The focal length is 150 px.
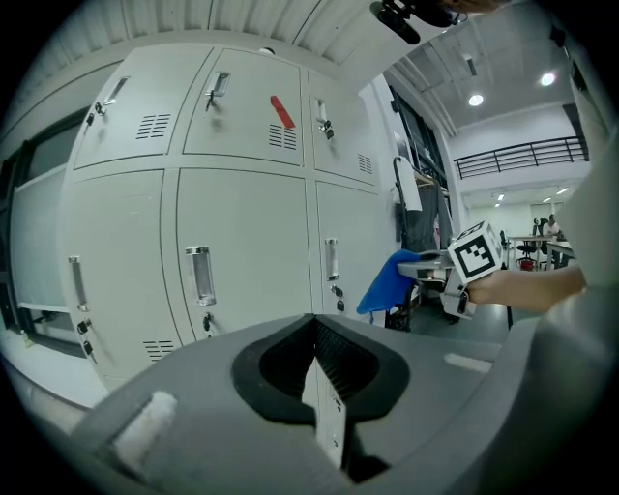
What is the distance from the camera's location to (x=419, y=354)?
0.051 m

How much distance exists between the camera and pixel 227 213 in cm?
23.9

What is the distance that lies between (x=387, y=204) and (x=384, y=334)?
134.1cm

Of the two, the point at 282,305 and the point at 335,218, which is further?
the point at 335,218

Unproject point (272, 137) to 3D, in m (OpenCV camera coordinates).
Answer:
(-0.088, -0.241, 0.275)

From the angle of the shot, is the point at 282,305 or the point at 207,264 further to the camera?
the point at 282,305

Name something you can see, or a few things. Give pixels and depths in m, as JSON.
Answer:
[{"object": "cloth", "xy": [389, 279], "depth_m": 0.290}, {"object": "locker doors", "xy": [242, 241], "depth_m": 0.254}]

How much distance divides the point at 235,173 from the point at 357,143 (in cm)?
39.9

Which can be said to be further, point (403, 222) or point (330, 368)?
point (403, 222)

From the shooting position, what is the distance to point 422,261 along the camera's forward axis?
0.860 feet

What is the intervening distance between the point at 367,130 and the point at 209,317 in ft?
2.409

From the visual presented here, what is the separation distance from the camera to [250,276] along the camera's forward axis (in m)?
0.262

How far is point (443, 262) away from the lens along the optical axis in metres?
0.221

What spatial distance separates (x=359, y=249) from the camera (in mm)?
409

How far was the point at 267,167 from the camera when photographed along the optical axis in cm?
27.4

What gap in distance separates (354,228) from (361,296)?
20.5 cm

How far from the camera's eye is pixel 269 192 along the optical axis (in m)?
0.278

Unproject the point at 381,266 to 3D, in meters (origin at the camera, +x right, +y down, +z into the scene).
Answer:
(0.238, 0.070, 0.468)
